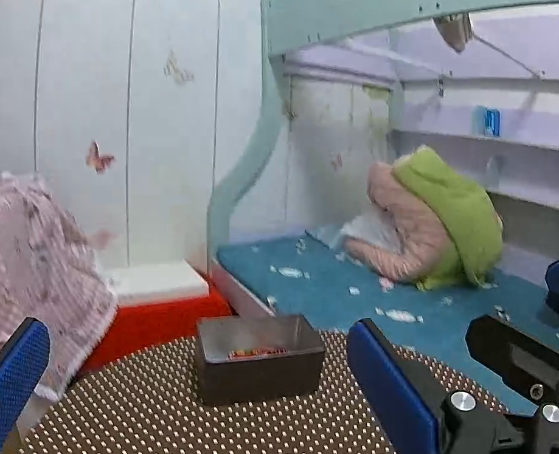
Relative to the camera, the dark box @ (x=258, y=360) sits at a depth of 0.39 m.
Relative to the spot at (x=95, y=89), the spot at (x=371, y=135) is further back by 0.79 m.
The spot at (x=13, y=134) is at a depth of 1.18 m.
